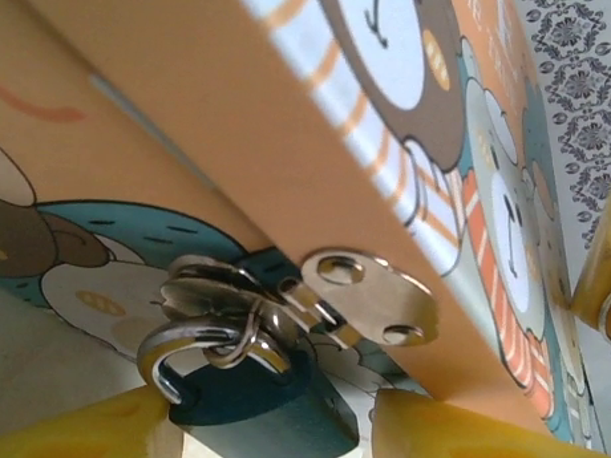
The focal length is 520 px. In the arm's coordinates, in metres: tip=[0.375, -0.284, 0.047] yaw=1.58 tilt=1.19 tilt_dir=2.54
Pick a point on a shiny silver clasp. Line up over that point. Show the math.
Shiny silver clasp: at (368, 304)
Where the gripper would land: (277, 412)
Error right in the image ≈ -0.030 m, after correcting for the viewing angle (in raw pixels, the point is right of the landing spot)
Error up in the image ≈ 0.008 m
Image right, in the arm's axes = (cos(yaw), sin(yaw)) = (cos(1.58), sin(1.58)) = (-0.009, 1.000)
Image up, in the arm's axes = (-sin(yaw), cos(yaw)) = (-1.000, -0.009)
Move = error right × image right + error up × image up = -0.030 × (-0.009, 1.000) + 0.008 × (-1.000, -0.009) = (-0.008, -0.030) m
New position = tip + move = (0.375, -0.284) + (-0.008, -0.030) = (0.367, -0.314) m
Distance to move = √((-0.008)² + (-0.030)²) = 0.031 m
Lined up already (within 0.02 m)? 0.031 ≥ 0.02, so no
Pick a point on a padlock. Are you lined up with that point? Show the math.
Padlock: at (255, 401)
Where the gripper would land: (277, 412)
Error right in the image ≈ -0.016 m
Error up in the image ≈ 0.000 m
Image right, in the arm's axes = (cos(yaw), sin(yaw)) = (cos(1.58), sin(1.58)) = (-0.009, 1.000)
Image up, in the arm's axes = (-sin(yaw), cos(yaw)) = (-1.000, -0.009)
Move = error right × image right + error up × image up = -0.016 × (-0.009, 1.000) + 0.000 × (-1.000, -0.009) = (0.000, -0.016) m
New position = tip + move = (0.375, -0.284) + (0.000, -0.016) = (0.375, -0.300) m
Distance to move = √(0.000² + (-0.016)²) = 0.016 m
Lined up (within 0.02 m)? 0.016 < 0.02, so yes
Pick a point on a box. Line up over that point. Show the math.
Box: at (255, 59)
Where the gripper would land: (277, 412)
Error right in the image ≈ -0.059 m
Error up in the image ≈ 0.019 m
Image right, in the arm's axes = (cos(yaw), sin(yaw)) = (cos(1.58), sin(1.58)) = (-0.009, 1.000)
Image up, in the arm's axes = (-sin(yaw), cos(yaw)) = (-1.000, -0.009)
Move = error right × image right + error up × image up = -0.059 × (-0.009, 1.000) + 0.019 × (-1.000, -0.009) = (-0.018, -0.059) m
New position = tip + move = (0.375, -0.284) + (-0.018, -0.059) = (0.357, -0.343) m
Distance to move = √((-0.018)² + (-0.059)²) = 0.062 m
Lined up already (within 0.02 m)? 0.062 ≥ 0.02, so no
